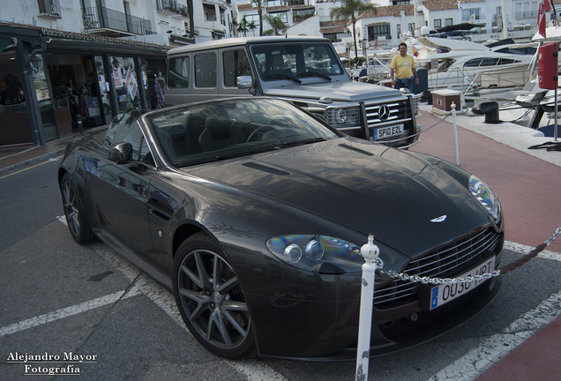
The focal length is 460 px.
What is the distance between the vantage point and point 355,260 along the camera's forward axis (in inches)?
86.0

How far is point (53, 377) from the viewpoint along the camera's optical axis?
2639mm

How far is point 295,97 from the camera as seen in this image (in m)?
6.55

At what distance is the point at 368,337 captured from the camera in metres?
1.94

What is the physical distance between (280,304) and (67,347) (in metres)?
1.59

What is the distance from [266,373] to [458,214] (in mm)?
1355

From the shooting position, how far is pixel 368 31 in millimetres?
74188

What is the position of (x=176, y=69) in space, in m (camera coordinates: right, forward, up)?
(-1.91, 8.55, 2.24)

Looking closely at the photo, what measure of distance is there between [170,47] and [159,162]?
76.9 feet

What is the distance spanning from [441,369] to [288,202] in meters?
1.16

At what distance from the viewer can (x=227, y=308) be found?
2502mm

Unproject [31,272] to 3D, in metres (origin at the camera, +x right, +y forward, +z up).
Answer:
(-2.28, 4.23, -0.75)

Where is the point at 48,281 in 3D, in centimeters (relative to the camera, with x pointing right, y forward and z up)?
(-199, 397, -78)

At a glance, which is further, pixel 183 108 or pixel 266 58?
pixel 266 58

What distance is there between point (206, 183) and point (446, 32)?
136 feet

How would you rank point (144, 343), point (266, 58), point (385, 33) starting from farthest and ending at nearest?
point (385, 33), point (266, 58), point (144, 343)

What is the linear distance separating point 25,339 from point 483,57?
72.0 ft

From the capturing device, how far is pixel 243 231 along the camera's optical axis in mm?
2404

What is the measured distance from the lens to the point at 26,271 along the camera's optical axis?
14.0ft

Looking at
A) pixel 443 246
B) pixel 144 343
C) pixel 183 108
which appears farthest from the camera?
pixel 183 108

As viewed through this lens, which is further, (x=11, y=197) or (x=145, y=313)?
(x=11, y=197)

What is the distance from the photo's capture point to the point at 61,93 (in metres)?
17.3

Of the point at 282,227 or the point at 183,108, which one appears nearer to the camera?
the point at 282,227
